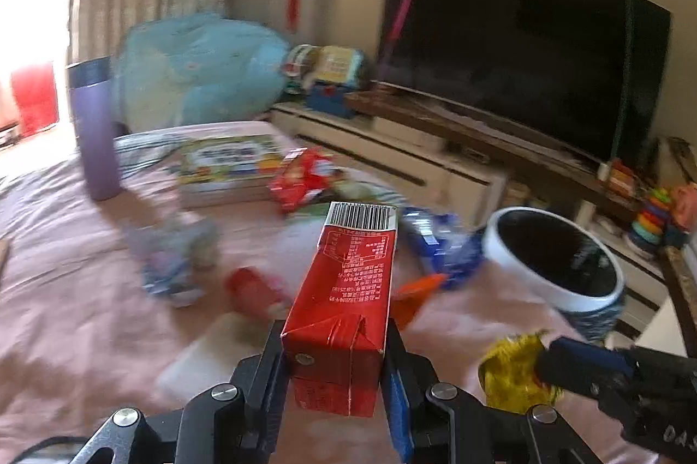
- Roughly how far is the blue wrapper located at column 448, row 249 from the pink cover located at column 76, row 345 in the actual scene, in mm? A rough figure will do.
- 353 mm
- Measure the width of the red packet located at column 333, row 333 from the image. Measure in mm. A rough figure will do.
- 29 mm
- In this image, which is closer: the pink cover located at column 76, row 345 or the red packet located at column 333, row 333?
- the red packet
